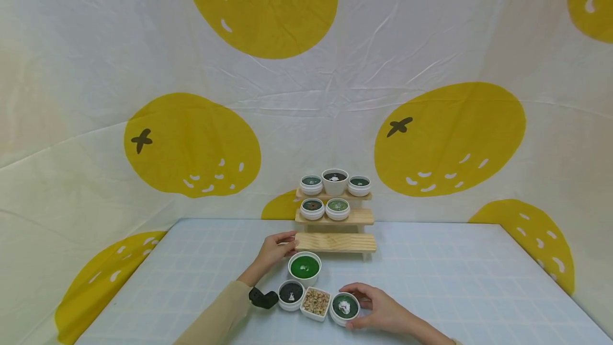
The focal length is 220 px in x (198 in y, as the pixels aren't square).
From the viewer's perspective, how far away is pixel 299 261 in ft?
1.724

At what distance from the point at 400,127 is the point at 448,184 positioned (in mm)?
239

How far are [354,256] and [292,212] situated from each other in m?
0.225

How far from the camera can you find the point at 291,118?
1.687ft

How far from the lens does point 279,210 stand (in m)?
0.686

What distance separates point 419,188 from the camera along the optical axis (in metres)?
0.611

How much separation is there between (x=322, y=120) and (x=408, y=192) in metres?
0.332

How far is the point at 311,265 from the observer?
1.688ft

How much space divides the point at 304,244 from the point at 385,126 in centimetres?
37.1

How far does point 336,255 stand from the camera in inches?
22.86

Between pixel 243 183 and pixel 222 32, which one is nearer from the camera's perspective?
pixel 222 32

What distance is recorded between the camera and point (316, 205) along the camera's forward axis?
0.567m

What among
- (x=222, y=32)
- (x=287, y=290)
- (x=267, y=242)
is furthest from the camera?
(x=267, y=242)

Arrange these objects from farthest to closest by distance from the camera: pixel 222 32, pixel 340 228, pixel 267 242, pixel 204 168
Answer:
pixel 340 228 > pixel 204 168 > pixel 267 242 > pixel 222 32

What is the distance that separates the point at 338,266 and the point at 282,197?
0.257 metres

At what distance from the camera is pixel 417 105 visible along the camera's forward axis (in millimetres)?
481

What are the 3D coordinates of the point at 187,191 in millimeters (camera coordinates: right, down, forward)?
(-350, 65, 647)

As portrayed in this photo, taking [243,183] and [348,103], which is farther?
[243,183]

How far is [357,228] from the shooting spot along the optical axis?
2.189 ft

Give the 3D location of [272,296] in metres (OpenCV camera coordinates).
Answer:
(-0.070, 0.280, 0.446)

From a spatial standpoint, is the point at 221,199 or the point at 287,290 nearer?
the point at 287,290

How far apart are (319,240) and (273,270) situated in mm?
141

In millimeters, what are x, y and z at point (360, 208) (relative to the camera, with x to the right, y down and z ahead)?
(143, 110, 597)
